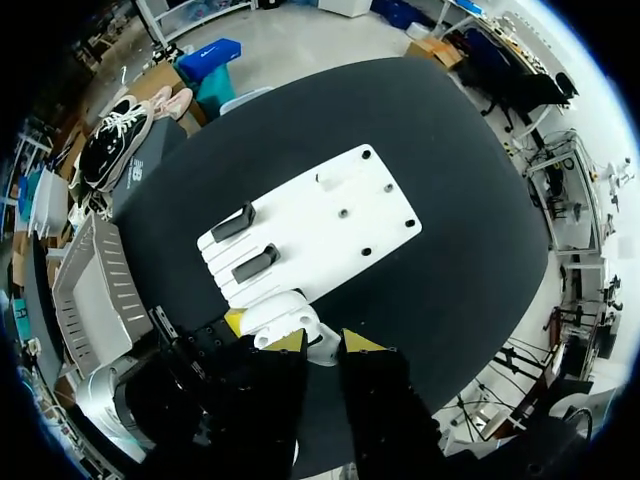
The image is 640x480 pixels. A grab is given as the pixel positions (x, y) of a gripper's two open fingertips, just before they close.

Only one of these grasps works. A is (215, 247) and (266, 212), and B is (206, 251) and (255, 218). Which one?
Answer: A

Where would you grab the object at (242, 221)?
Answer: [[231, 213], [245, 239]]

